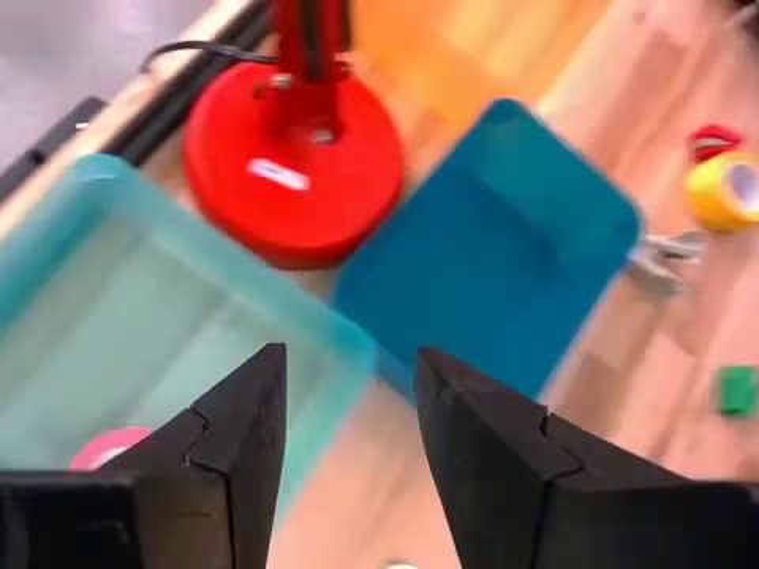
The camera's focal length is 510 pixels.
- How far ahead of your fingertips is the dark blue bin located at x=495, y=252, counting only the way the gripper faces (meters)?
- Close to 0.260 meters.
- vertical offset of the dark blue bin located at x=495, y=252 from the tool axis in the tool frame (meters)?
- Move the gripper 0.045 meters down.
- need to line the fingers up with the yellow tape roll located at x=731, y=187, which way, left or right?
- Looks like right.
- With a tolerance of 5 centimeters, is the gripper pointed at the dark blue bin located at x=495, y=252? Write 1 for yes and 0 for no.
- 0
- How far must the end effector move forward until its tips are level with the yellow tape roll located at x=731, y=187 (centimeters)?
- 31.0 centimeters more.
